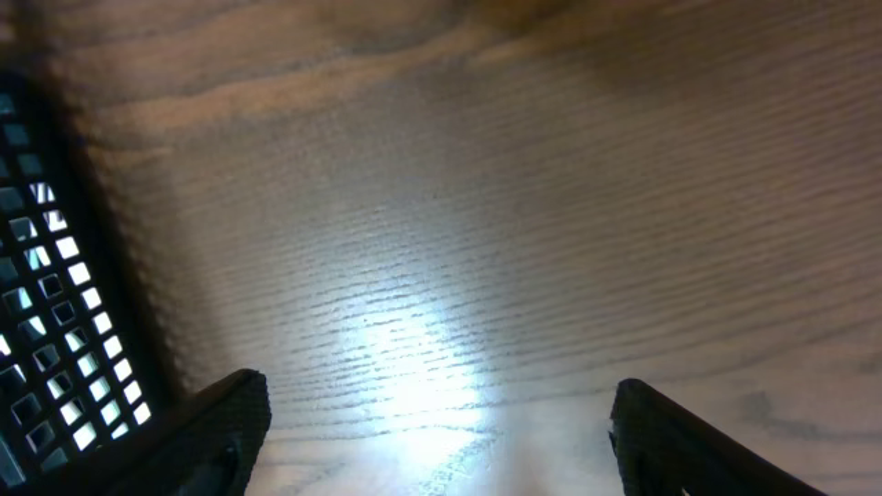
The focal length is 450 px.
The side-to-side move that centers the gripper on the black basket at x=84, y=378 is 15 cm to the left.
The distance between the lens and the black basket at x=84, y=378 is 19 cm.
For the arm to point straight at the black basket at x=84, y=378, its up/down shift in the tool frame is 6 cm down.
